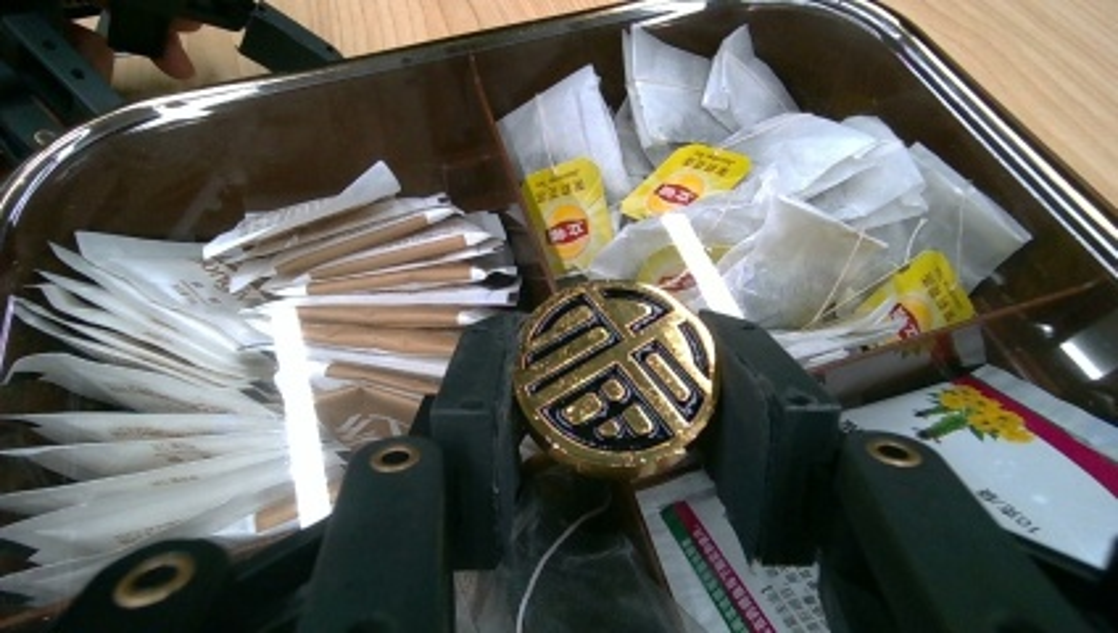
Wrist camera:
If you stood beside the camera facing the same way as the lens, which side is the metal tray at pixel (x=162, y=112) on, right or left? Left
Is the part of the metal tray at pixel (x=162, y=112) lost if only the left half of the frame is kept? No
